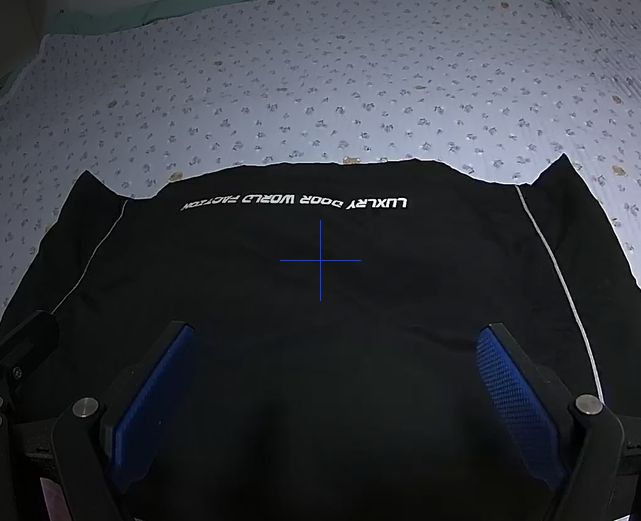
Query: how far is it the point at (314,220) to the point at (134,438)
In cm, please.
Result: Straight line: 20.0 cm.
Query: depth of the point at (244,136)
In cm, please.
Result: It's 49.7 cm away.
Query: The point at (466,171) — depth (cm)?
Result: 41.1 cm or so.
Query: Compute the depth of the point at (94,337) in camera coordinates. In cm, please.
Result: It's about 22.8 cm away.
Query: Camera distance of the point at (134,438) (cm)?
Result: About 7.2 cm.
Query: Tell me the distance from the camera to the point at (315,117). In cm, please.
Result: Looks like 50.5 cm.
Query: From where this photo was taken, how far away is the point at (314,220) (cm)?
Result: That's 25.6 cm.
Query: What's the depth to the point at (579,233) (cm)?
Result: Approximately 23.7 cm.
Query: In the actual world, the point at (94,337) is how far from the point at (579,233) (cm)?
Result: 35.6 cm or so.
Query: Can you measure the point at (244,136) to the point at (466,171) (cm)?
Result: Looks like 29.6 cm.
